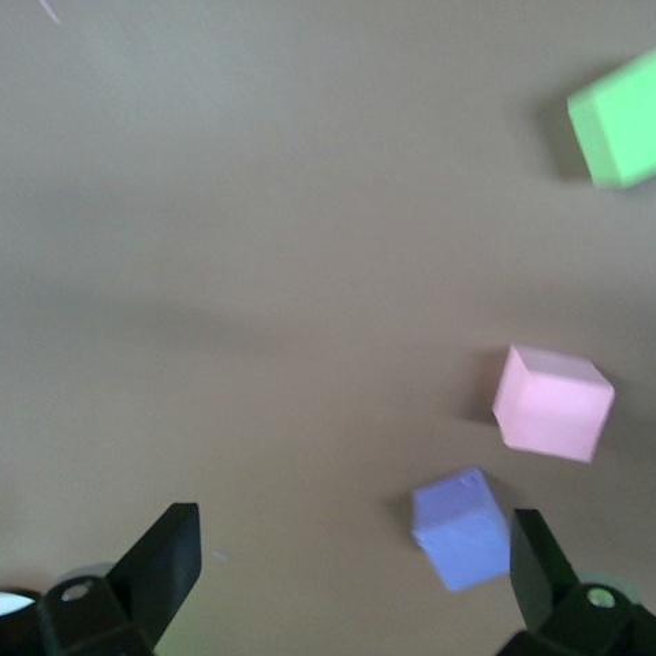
As the camera sees it, getting the sky-blue cube at pixel (459, 525) to the pink block at pixel (554, 399) takes a move of 6.2 cm right, 10.1 cm up and 3.3 cm back.
Toward the green block at pixel (641, 119), the pink block at pixel (554, 399) must move in the image in this vertical direction: up.
The direction the green block at pixel (641, 119) must move sideways to be horizontally centred in the image is left.
